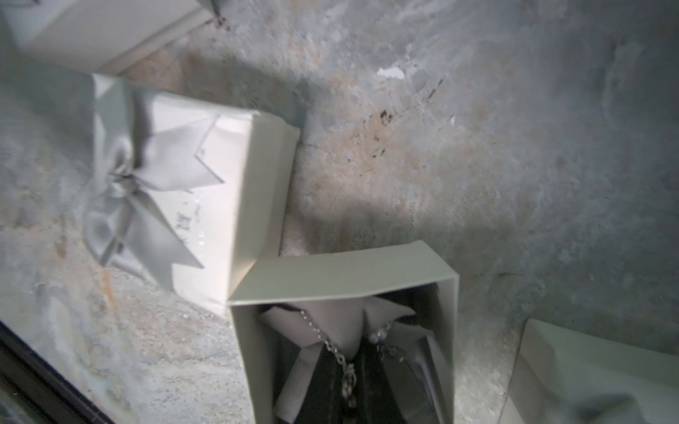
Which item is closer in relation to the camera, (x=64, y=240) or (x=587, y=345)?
(x=587, y=345)

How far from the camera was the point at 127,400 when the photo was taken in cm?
17.0

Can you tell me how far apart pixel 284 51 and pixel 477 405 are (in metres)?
0.182

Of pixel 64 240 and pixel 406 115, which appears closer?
pixel 406 115

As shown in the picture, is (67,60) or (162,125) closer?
(162,125)

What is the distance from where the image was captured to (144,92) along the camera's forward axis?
0.084 m

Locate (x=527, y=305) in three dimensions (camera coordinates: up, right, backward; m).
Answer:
(-0.039, 0.080, -0.104)

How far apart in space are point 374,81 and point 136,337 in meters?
0.209

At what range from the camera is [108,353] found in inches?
6.57

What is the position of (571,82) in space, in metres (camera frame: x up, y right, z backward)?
(0.045, 0.085, -0.090)

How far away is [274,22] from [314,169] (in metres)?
0.065

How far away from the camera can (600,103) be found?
0.089 meters

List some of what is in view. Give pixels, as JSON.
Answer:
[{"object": "open box", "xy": [342, 271]}, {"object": "necklace", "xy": [331, 345]}]

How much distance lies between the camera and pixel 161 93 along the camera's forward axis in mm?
84

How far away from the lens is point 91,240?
9.4 cm

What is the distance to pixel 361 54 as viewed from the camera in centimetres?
10.4

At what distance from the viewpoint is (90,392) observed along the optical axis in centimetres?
17.7

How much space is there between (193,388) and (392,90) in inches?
7.98
